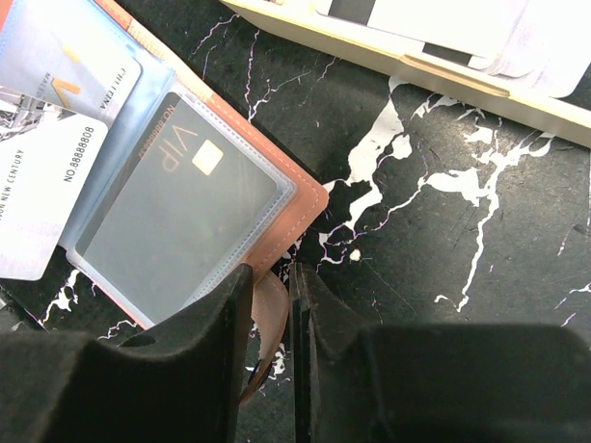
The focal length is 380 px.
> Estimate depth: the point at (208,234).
The camera is separated from the point at (208,234) by 147 mm.
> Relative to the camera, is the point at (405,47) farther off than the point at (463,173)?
Nope.
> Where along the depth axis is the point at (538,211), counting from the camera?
The z-distance from the camera to the point at (538,211) is 127 mm.
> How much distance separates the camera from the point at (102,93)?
The depth of the point at (102,93) is 141 mm.
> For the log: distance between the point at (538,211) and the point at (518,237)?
Between the point at (538,211) and the point at (518,237), the distance is 11 mm.
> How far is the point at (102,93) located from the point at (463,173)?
The Euclidean distance from the point at (102,93) to the point at (463,173) measures 134 mm.
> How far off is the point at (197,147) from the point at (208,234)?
The actual distance between the point at (208,234) and the point at (197,147) is close to 33 mm.
